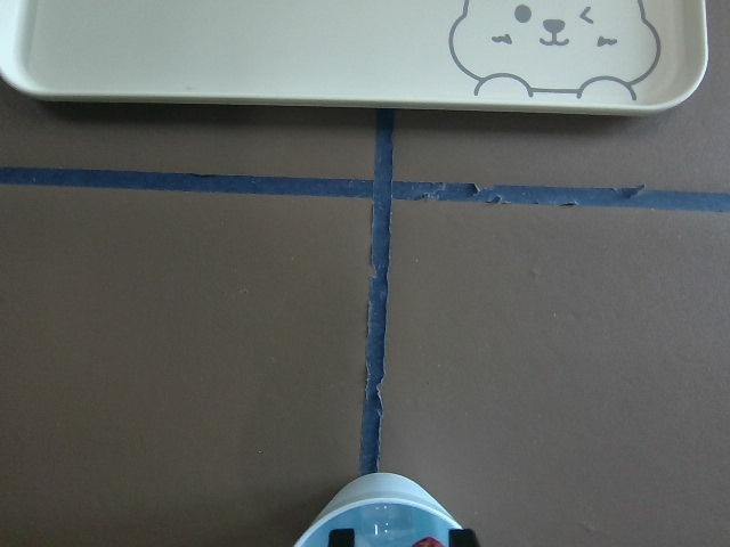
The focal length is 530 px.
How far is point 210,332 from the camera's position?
10.75 inches

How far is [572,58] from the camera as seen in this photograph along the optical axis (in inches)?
11.21

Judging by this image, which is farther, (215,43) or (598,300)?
(215,43)

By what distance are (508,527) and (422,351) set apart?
94 mm

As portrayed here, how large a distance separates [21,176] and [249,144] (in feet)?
0.411

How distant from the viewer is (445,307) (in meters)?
0.271

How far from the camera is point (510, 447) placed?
0.262 metres

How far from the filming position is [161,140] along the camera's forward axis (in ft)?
0.939

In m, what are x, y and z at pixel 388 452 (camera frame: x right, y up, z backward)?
(0.011, -0.088, -0.263)

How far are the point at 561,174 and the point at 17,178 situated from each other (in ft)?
0.955

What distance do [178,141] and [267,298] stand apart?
9.8 centimetres

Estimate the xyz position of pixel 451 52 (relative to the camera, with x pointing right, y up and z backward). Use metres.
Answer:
(0.046, 0.121, -0.287)

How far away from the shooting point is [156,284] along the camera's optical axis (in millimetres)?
277

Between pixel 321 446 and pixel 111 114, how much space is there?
21.0 centimetres

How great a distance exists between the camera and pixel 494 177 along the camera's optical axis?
27.9 cm

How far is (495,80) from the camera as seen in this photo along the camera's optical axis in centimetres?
28.4

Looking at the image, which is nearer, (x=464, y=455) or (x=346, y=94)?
(x=464, y=455)

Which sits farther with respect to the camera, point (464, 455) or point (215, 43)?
point (215, 43)

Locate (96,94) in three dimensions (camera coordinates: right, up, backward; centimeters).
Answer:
(-14.1, 9.6, -27.7)

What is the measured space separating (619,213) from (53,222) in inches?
11.75

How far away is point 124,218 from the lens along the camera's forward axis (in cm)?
28.2
